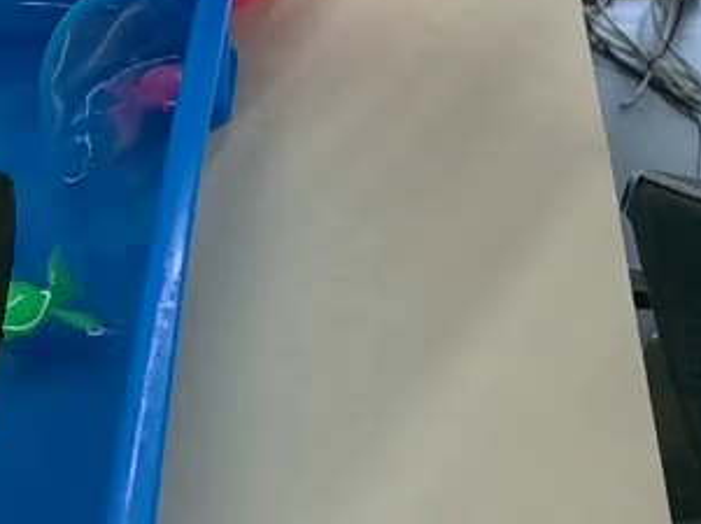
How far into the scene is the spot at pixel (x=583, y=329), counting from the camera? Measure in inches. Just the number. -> 12.8
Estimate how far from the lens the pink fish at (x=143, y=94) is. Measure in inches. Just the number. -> 12.5
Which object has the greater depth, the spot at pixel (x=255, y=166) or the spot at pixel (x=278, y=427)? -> spot at pixel (x=255, y=166)
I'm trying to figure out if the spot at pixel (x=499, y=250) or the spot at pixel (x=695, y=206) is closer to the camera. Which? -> spot at pixel (x=695, y=206)
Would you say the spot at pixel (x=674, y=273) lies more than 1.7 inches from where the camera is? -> Yes.
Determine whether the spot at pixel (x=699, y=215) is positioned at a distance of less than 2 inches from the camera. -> No.
